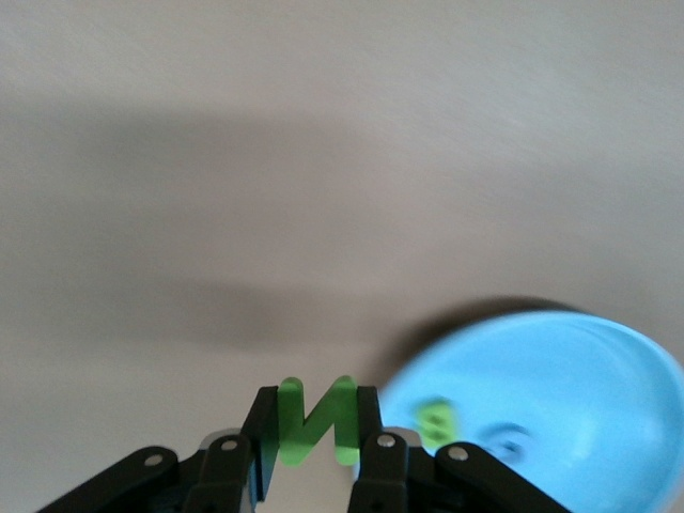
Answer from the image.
Query: Estimate the camera's range to the spot at (657, 470). (Unit: centimeters)
Result: 25.8
Query: Need to know if the spot at (622, 146) is further from the camera than the spot at (326, 456). Reply YES or NO.
Result: NO
Query: Camera distance of the spot at (490, 327) (centimeters)?
Result: 21.2
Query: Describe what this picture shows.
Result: A black gripper holds a green letter N above a plain greyish surface, next to a round blue dish with another green piece in it.
Query: distance from camera to the blue plate at (577, 385) (centimeters)?
Result: 25.3
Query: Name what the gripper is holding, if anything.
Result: A green letter N
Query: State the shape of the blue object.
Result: Round
